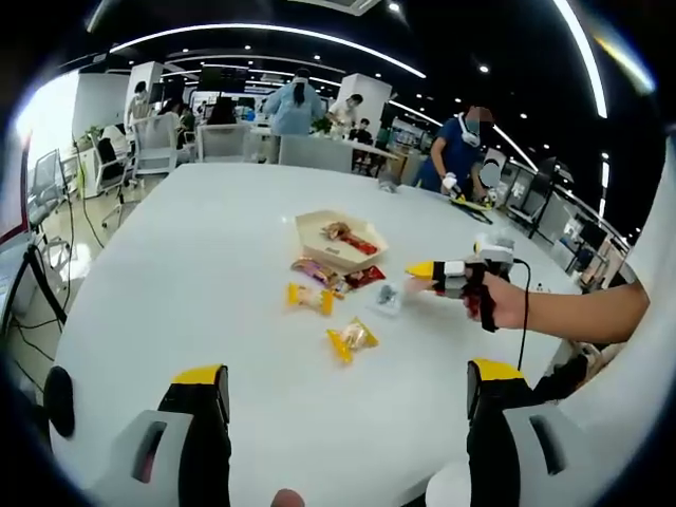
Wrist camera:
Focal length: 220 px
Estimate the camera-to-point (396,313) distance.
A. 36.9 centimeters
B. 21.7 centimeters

A.

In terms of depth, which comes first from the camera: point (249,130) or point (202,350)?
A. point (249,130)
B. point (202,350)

B.

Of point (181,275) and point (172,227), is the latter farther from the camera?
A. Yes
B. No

A.

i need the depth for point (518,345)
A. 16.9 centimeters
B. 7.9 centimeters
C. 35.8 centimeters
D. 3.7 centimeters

C.

